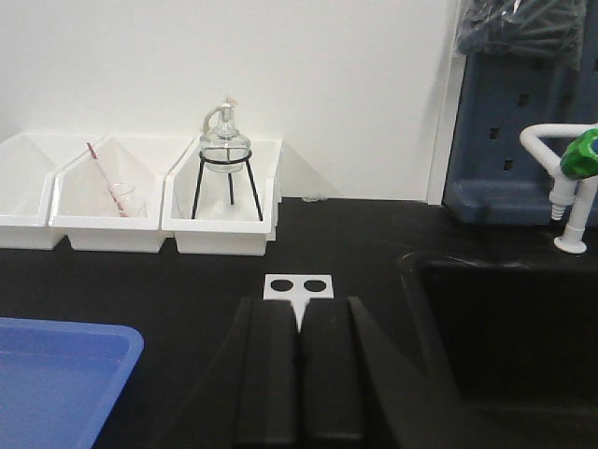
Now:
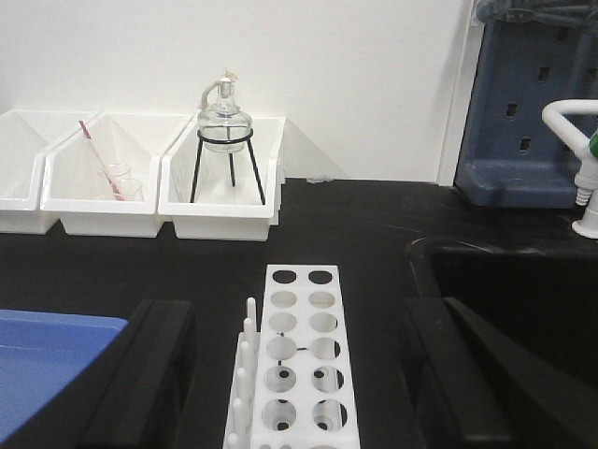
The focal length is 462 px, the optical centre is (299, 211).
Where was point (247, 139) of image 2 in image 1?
[245, 160]
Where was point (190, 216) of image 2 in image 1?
[191, 232]
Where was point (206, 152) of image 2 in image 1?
[206, 171]
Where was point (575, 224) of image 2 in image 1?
[556, 239]
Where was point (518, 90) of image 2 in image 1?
[499, 115]
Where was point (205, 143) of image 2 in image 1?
[206, 163]
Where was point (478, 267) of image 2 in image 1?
[465, 281]
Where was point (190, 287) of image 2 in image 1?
[191, 298]
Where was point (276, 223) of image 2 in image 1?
[273, 238]
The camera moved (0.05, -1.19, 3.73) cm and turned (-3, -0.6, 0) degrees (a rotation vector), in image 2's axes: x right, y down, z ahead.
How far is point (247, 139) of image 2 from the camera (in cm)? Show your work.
Match in image 1: (245, 160)
Lens distortion: small
Without the rotation = (245, 160) rotated by (3, 0.6, 0) degrees = (250, 135)
Parallax in y = 135 - 139 = -4 px, too small to triangulate
Depth ≈ 66.3 cm
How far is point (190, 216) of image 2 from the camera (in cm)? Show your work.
Match in image 1: (191, 232)
Lens distortion: small
Without the rotation = (191, 232) rotated by (3, 0.6, 0) degrees = (196, 208)
Parallax in y = 208 - 216 = -8 px, too small to triangulate
Depth ≈ 61.7 cm
